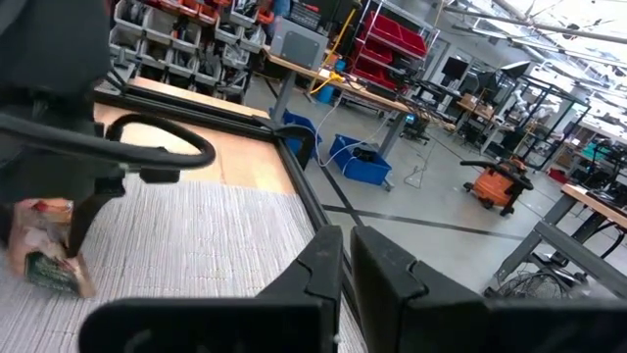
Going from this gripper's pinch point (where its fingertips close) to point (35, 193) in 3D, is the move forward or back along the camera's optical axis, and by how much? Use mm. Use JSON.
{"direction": "forward", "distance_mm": 76}

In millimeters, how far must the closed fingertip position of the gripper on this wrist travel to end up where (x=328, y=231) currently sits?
16

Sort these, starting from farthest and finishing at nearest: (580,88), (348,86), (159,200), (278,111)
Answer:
(580,88)
(278,111)
(348,86)
(159,200)

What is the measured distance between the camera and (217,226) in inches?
14.71

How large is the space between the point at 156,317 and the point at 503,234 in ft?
11.910

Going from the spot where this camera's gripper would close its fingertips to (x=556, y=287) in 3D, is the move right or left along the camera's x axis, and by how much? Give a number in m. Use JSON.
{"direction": "right", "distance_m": 1.312}

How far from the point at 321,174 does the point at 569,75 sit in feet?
13.419

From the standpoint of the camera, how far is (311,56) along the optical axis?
2.183m

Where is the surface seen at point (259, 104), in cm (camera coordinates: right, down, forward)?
(-55.2, -72.6, 313.3)

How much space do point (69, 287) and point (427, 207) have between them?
298.6cm

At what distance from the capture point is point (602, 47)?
422.4 cm

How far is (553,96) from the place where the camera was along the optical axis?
4.310 m

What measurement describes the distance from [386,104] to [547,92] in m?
3.240

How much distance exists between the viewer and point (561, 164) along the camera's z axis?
4.293m

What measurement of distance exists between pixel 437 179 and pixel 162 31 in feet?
10.465

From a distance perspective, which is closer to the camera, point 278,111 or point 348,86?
point 348,86

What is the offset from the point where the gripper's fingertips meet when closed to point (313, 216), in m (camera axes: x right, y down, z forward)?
(-0.012, 0.036, 0.342)

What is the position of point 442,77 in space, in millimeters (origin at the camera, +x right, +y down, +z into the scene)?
(1959, -1536, 4849)

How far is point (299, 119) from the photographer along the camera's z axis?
3.132 metres

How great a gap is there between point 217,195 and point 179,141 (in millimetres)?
146

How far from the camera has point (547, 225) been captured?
2074 mm

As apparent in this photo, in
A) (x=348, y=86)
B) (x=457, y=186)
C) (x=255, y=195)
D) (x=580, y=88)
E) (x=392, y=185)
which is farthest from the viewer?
(x=580, y=88)

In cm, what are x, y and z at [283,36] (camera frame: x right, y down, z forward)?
(-20.9, -94.2, 210.7)

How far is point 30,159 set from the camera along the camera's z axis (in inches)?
6.86

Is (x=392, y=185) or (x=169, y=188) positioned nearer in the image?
(x=169, y=188)

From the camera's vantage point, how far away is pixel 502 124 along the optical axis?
15.122 ft

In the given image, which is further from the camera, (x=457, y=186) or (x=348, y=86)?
(x=457, y=186)
